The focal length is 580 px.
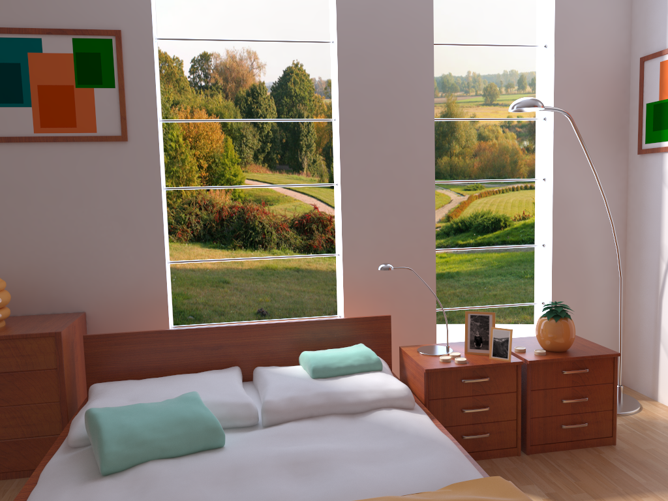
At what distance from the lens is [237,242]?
16.3 ft

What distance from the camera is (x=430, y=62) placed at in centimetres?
301

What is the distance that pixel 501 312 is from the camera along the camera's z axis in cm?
513

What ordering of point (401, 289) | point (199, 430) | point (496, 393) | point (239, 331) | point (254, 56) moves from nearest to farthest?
point (199, 430)
point (496, 393)
point (239, 331)
point (401, 289)
point (254, 56)

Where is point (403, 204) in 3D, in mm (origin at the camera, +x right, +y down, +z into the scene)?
(367, -243, 3056)

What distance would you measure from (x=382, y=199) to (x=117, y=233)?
1341 millimetres

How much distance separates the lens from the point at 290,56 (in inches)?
194

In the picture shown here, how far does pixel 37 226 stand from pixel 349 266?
5.02 ft

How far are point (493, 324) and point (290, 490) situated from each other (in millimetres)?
1281

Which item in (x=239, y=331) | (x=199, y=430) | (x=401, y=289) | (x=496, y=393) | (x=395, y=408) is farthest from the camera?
(x=401, y=289)

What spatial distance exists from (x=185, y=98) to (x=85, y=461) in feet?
11.5

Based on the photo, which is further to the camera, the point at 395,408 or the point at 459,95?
the point at 459,95

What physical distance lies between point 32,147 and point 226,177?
226cm

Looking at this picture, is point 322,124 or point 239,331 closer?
point 239,331

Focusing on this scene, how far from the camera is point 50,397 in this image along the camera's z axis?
2442 mm

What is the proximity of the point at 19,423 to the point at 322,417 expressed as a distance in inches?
51.2

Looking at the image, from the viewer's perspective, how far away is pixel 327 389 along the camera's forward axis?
7.53ft

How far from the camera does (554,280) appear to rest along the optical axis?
3.25 metres

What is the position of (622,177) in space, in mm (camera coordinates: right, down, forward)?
(1631, -415, 3268)

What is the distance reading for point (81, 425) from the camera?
2053 mm

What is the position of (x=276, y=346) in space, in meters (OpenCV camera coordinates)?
(-0.27, 0.45, 2.75)

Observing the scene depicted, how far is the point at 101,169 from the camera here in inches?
109

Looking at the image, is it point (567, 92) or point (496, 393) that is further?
point (567, 92)
